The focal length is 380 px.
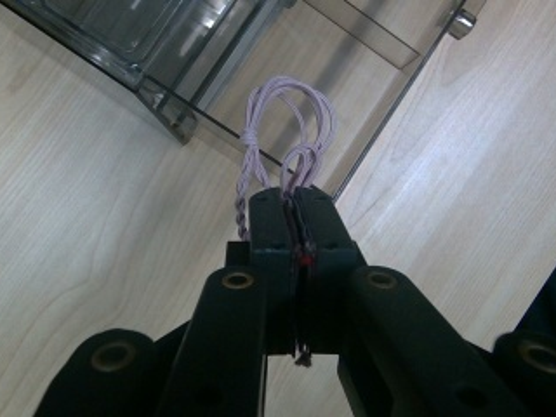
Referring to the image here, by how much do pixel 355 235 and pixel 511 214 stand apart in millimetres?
101

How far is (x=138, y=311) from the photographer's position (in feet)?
0.753

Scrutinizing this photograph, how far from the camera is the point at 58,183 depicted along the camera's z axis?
0.740ft

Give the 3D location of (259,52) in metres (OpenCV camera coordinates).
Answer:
(-0.012, -0.098, 0.237)

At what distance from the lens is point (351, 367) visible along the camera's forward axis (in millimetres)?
77

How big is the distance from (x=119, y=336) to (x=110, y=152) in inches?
7.68

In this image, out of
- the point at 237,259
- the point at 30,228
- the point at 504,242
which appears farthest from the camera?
the point at 504,242

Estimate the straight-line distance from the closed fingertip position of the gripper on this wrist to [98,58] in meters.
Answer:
0.091

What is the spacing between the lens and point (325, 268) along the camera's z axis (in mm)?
83

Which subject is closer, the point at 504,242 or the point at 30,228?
the point at 30,228

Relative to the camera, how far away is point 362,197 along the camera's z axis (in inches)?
9.51

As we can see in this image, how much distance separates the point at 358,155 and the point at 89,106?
0.172 m

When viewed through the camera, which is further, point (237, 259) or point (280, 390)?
point (280, 390)

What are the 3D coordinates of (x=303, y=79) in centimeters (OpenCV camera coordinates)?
(1.6, -8.2, 23.9)

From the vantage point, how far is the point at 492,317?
0.248m

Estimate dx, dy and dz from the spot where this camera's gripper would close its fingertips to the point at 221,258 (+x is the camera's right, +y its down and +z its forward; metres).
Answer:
(-0.037, 0.023, 0.120)

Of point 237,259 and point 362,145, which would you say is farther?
point 362,145

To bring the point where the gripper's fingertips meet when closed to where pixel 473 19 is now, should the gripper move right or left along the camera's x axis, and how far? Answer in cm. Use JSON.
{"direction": "right", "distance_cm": 8.0}

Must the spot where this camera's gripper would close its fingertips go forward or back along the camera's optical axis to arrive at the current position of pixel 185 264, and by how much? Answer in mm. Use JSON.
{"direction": "forward", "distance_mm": 118}

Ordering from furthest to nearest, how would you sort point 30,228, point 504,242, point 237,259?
point 504,242 > point 30,228 > point 237,259

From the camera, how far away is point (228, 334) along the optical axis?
0.061 meters

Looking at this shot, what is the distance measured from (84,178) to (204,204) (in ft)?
0.252

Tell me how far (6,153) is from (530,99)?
33.4 centimetres

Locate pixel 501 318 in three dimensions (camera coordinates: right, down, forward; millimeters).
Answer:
(142, 70, 249)

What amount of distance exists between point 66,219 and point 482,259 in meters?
0.263

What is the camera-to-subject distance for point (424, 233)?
9.64 inches

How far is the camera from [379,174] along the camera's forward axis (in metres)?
0.243
